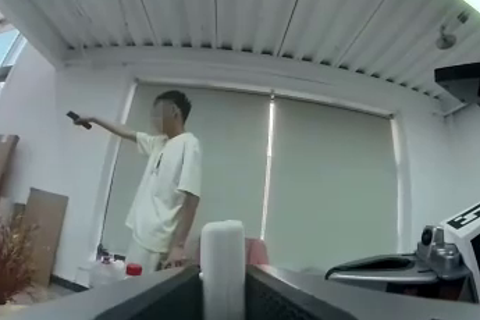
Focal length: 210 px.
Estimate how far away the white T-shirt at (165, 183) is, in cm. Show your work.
Physical size ≈ 61.1 cm
Edge pixels: (158, 251), (171, 140)
Size in the image = sqrt((171 - 158)^2 + (251 - 140)^2) = 112 px
Distance = focal length * physical size / size in the image = 210 * 61.1 / 112 = 114.6 cm
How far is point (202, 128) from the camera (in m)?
2.379
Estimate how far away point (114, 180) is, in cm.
223.3
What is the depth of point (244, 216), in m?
2.174
